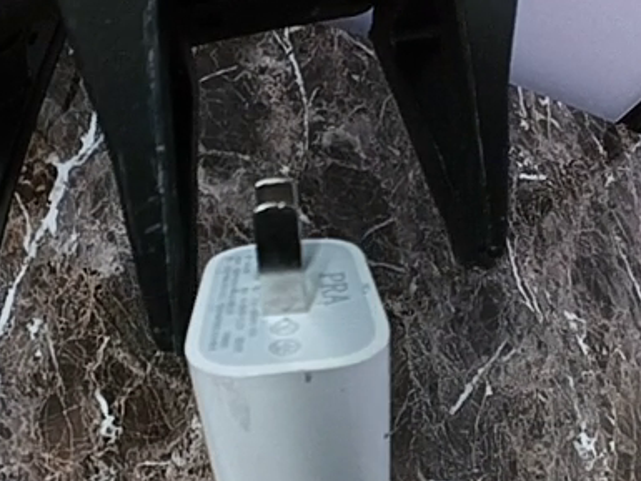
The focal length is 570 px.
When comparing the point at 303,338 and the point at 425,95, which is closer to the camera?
the point at 303,338

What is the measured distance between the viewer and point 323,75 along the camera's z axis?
0.502m

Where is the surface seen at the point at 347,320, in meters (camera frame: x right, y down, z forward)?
(0.004, 0.011, 0.075)

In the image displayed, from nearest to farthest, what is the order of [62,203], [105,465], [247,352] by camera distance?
[247,352] → [105,465] → [62,203]

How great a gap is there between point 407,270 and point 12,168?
11.86 inches

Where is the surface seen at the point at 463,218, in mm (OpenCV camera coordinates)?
(26, -4, 103)

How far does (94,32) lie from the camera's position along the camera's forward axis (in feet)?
0.258

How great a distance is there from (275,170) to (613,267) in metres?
0.362

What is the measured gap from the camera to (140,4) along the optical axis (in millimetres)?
79

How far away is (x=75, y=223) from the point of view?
355 mm

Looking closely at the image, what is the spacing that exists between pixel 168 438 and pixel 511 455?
25.3 cm

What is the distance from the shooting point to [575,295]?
0.498 metres

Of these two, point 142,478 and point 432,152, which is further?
point 142,478

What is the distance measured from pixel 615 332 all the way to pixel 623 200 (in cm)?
18.2

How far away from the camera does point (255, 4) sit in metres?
0.125

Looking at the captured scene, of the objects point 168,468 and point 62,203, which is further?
point 62,203

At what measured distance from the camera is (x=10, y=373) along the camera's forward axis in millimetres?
298

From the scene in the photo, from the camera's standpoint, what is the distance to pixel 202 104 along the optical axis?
43.9 cm

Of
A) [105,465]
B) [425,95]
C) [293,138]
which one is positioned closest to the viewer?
[425,95]

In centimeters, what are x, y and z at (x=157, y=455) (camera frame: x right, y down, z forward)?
(-9.6, 12.6, 31.1)

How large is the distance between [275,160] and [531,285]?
0.812ft

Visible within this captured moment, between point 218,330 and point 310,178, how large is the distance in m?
0.375

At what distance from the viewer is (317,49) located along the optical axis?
0.517 metres
